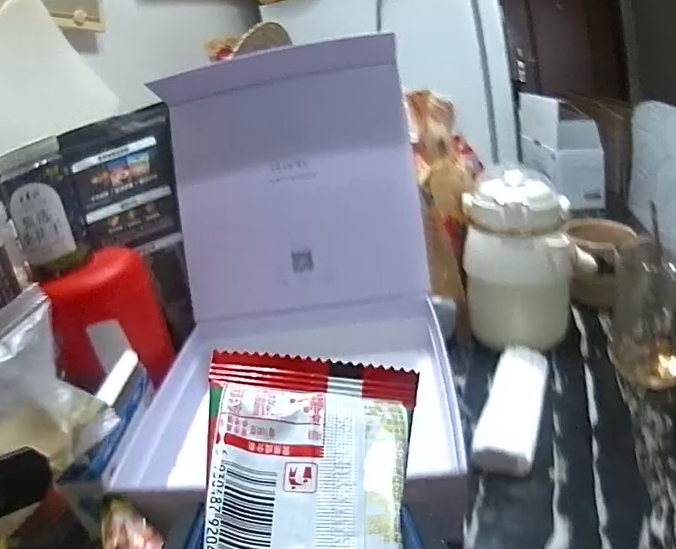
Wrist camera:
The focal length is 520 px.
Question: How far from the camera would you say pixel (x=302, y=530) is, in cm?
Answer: 10.4cm

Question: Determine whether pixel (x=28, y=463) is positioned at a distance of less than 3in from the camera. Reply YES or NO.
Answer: NO

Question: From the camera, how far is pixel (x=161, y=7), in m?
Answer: 0.838m

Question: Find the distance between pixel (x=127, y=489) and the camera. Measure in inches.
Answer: 10.9in

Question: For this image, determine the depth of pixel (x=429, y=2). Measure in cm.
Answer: 96.9cm

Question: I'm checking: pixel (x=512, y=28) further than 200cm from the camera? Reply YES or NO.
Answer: YES

